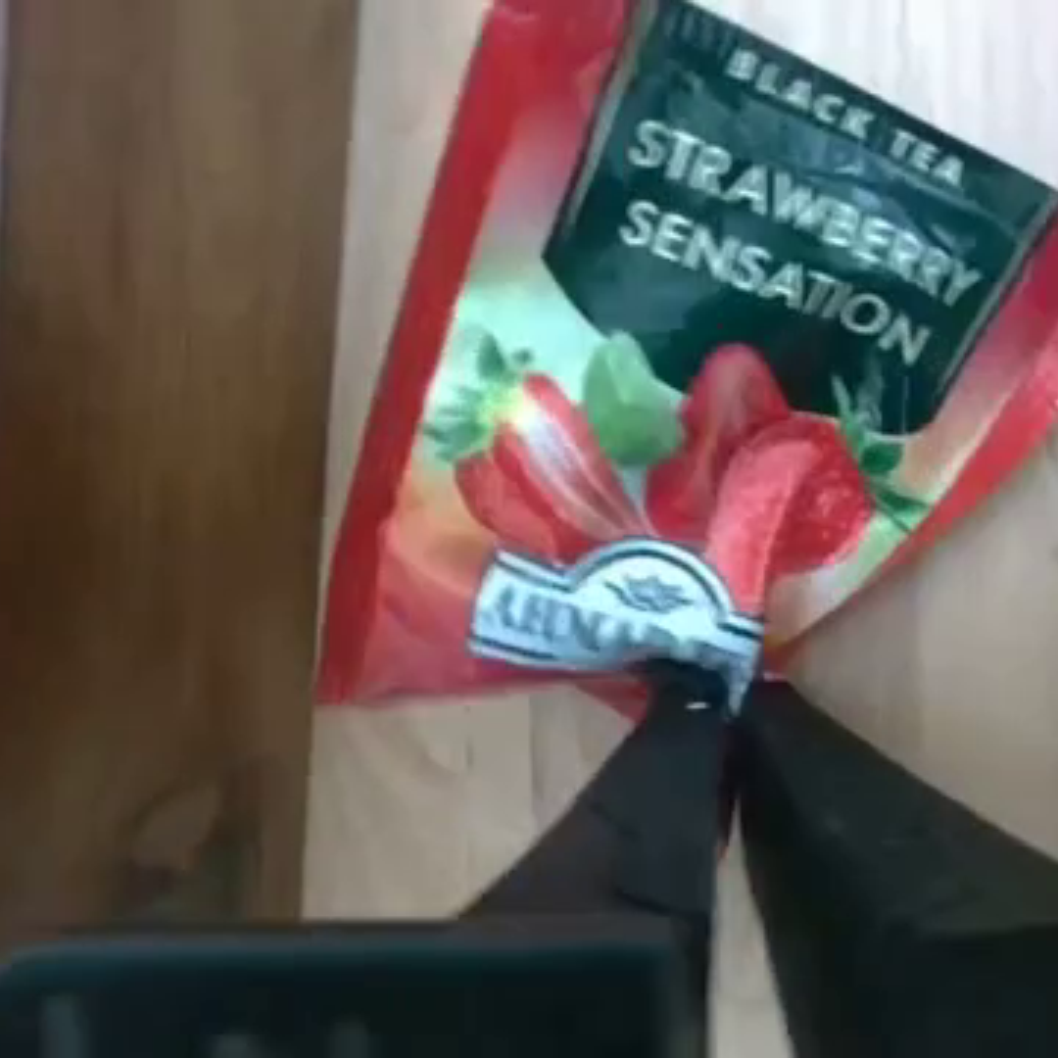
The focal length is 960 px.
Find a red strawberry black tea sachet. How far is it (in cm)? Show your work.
Pixel: (762, 318)
Opposite edges: (397, 320), (991, 489)
Apparent size = sqrt((991 - 397)**2 + (489 - 320)**2) = 618 px
Real size ~ 5.7 cm
Depth = focal length * real size / apparent size = 960 * 5.7 / 618 = 8.9 cm
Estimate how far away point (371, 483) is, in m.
0.09
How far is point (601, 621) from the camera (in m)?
0.09
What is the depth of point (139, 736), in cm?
8.6
